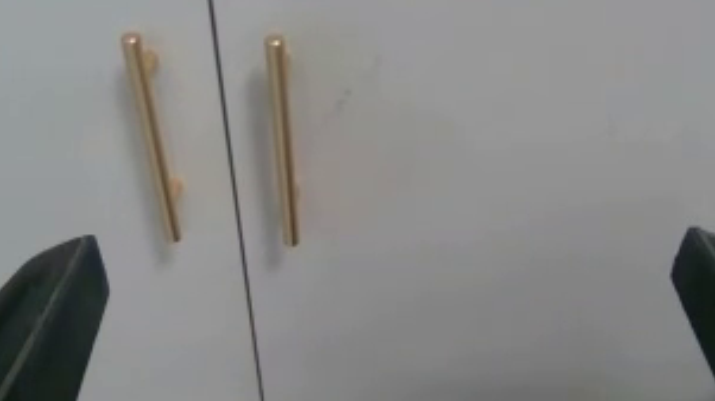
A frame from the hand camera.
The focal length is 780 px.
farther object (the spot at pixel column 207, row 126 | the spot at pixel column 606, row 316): spot at pixel column 606, row 316
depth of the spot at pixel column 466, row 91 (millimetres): 421
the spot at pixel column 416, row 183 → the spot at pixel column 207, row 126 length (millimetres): 124
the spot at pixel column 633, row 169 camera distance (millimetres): 449
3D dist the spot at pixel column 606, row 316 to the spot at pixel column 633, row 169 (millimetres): 119
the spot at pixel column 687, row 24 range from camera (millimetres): 398
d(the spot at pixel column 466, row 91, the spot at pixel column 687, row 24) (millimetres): 112
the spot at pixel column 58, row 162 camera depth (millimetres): 455
